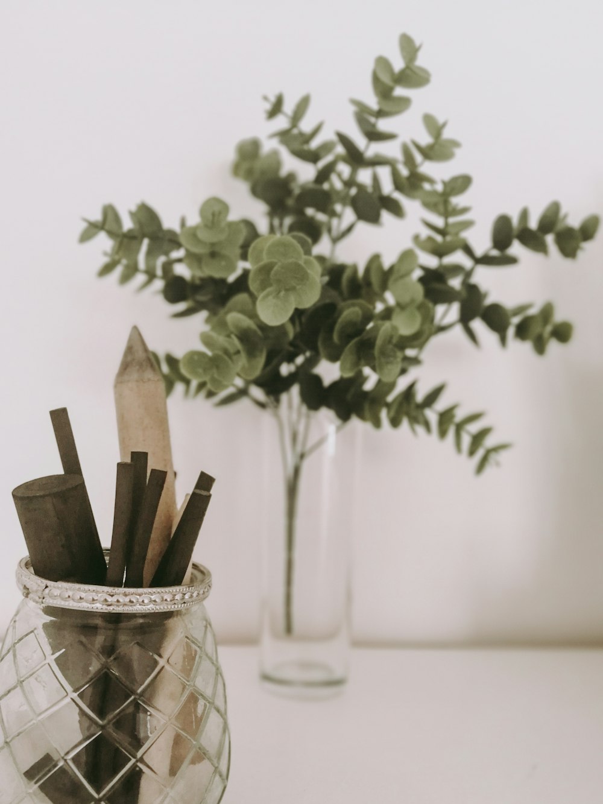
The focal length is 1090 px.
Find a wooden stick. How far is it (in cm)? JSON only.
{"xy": [146, 432], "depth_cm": 42.3}
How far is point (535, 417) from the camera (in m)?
0.699
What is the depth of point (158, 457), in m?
0.427
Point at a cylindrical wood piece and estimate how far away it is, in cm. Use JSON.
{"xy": [59, 529], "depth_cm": 39.3}
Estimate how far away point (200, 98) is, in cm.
66.5
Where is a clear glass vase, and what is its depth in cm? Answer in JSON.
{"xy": [306, 548], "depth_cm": 61.5}
